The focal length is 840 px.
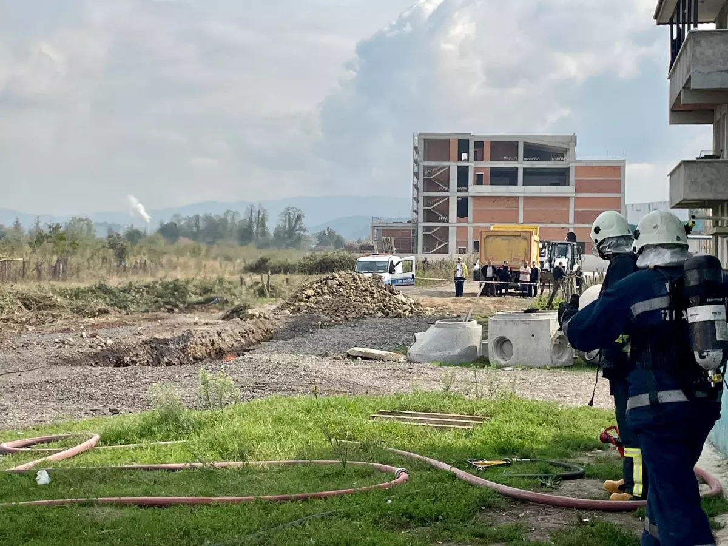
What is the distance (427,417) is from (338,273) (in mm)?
22181

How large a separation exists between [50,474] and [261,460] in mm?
1820

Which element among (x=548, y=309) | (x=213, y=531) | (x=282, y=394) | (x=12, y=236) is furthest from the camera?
(x=12, y=236)

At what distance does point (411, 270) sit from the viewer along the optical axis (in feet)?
143

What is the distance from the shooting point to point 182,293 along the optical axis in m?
33.9

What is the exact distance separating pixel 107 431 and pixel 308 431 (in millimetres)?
2183

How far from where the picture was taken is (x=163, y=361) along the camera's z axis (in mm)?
17719

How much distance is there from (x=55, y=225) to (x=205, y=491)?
39331mm

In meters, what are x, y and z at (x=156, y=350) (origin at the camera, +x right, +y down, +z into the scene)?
(-4.49, 1.69, 18.19)

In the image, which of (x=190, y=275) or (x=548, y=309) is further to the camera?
(x=190, y=275)

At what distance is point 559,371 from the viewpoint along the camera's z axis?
15.7m

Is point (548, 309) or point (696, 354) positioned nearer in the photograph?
point (696, 354)

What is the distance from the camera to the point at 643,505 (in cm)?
585

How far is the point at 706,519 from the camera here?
427cm

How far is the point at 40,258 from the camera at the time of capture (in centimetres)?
3588

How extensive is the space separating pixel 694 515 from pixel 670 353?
0.81 metres

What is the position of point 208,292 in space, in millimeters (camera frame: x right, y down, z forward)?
(-6599, 839, 35750)

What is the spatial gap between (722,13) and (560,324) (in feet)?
45.7

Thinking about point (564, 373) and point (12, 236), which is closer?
point (564, 373)

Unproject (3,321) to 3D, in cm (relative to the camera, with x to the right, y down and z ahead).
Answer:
(-1115, 149, 2602)

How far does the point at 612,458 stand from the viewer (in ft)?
25.7

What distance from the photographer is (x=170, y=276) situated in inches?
1314

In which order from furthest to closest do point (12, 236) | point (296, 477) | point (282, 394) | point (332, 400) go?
point (12, 236), point (282, 394), point (332, 400), point (296, 477)
